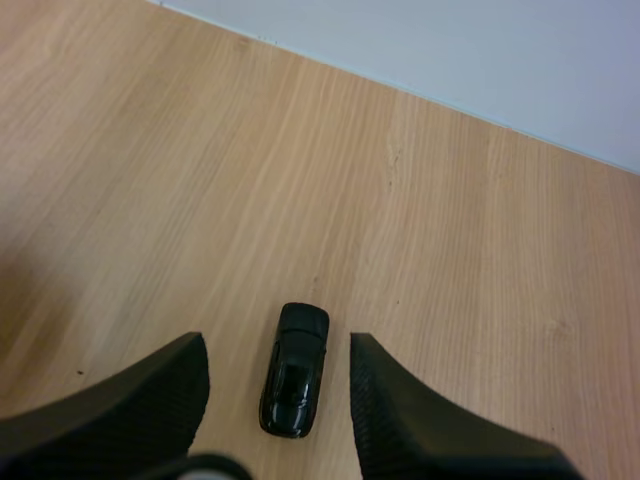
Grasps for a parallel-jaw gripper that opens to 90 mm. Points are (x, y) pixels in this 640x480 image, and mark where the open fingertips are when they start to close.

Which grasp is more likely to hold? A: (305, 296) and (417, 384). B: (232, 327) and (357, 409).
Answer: B

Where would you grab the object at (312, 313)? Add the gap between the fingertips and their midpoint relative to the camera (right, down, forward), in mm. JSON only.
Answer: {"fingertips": [[247, 357], [339, 376]], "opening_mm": 50, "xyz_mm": [-15, 65, 205]}

